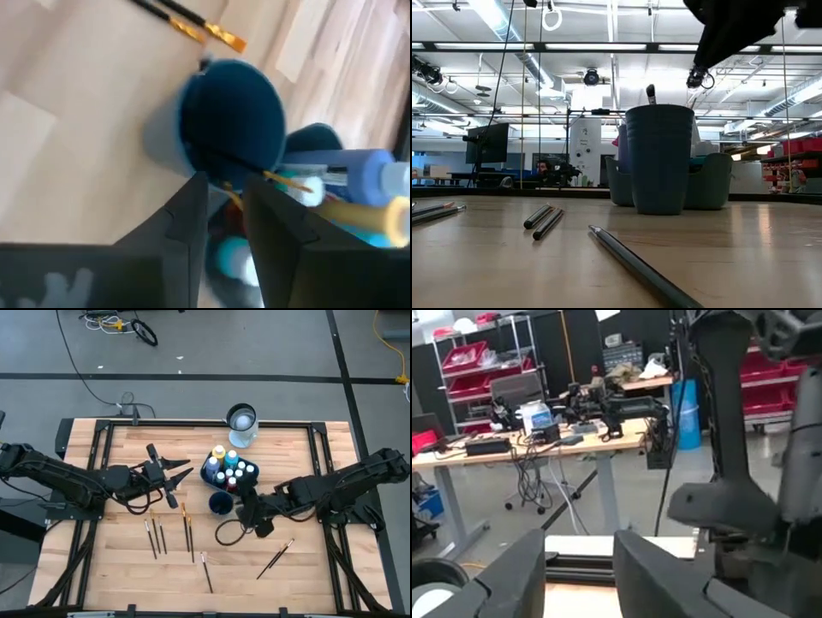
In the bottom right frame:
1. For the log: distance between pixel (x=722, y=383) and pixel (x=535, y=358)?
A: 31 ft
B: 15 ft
B
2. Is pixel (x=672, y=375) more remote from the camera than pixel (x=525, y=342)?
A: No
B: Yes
A
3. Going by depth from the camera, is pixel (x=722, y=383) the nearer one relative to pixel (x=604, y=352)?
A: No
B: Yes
B
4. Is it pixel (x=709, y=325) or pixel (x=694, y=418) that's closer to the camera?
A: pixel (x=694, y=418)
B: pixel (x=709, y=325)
B
